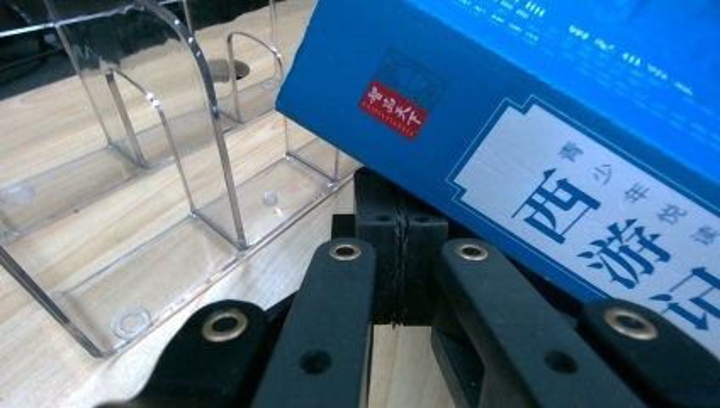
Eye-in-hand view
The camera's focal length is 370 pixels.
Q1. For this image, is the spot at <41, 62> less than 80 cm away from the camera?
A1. No.

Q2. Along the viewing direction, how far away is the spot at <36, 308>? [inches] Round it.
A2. 7 in.

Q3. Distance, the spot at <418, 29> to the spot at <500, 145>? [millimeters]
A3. Roughly 30 mm in a straight line.

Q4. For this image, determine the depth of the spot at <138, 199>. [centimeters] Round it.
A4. I'd say 23 cm.

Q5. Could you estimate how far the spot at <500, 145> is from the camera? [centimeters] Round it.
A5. 8 cm, roughly.

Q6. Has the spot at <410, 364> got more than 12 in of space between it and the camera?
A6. No.

